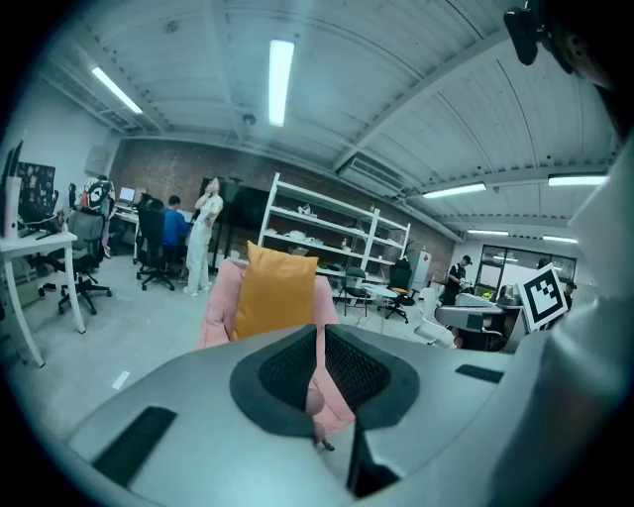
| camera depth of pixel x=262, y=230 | 2246 mm |
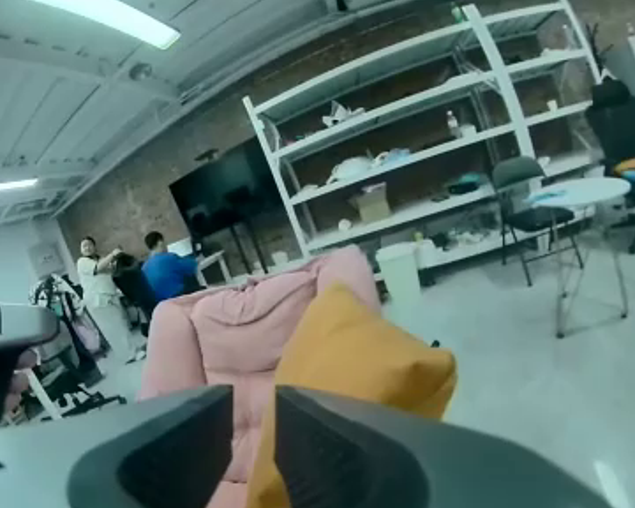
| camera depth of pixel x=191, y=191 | 2539 mm |
